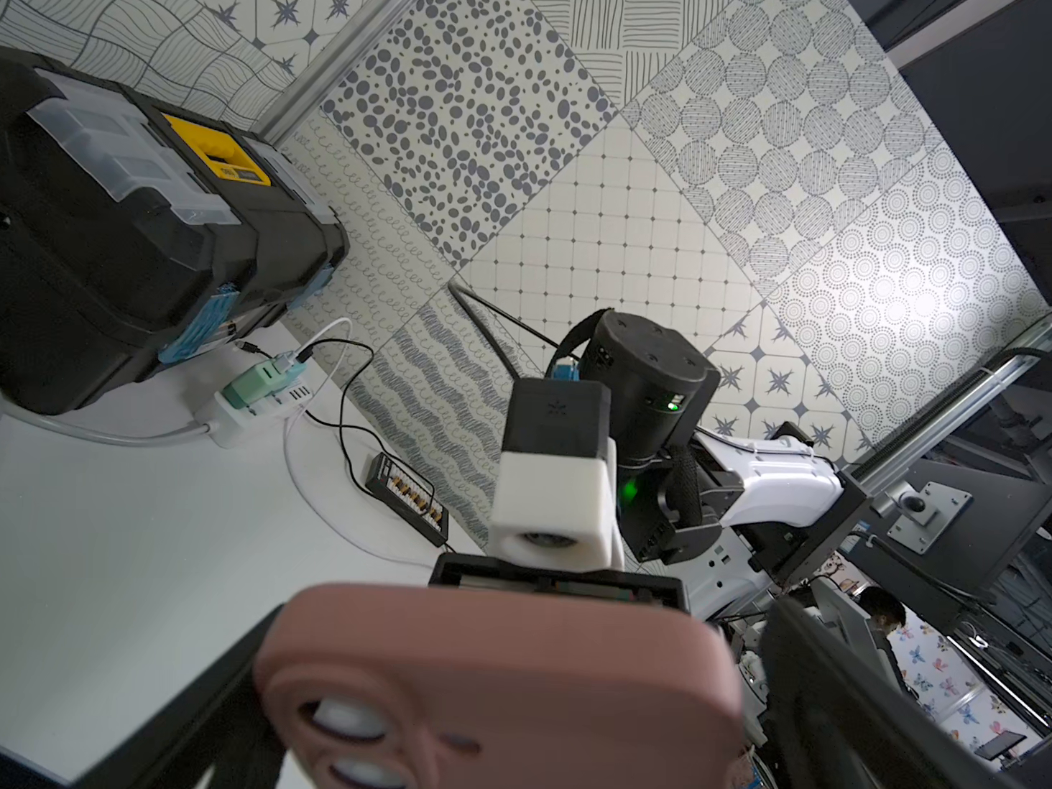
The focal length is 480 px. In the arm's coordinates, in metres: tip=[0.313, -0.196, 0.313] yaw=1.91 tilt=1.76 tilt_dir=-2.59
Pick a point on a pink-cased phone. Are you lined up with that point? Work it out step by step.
Pink-cased phone: at (427, 690)
Spot straight below the gripper: below the image
Gap right in the image: about -0.018 m
Gap up in the image: about -0.024 m (measured in the arm's xy plane; from this camera angle, the point appears above the landing spot)
Image right, in the arm's axes = (cos(yaw), sin(yaw)) = (cos(1.91), sin(1.91)) = (-0.333, 0.943)
Image up, in the arm's axes = (-sin(yaw), cos(yaw)) = (-0.943, -0.333)
Move = gap right * image right + gap up * image up = -0.018 * (-0.333, 0.943) + (-0.024) * (-0.943, -0.333) = (0.029, -0.009) m
New position = tip + move = (0.313, -0.196) + (0.029, -0.009) = (0.342, -0.205) m
Length of the move = sqrt(0.029^2 + (-0.009)^2) = 0.030 m
Lined up (within 0.02 m)? 0.030 >= 0.02, so no
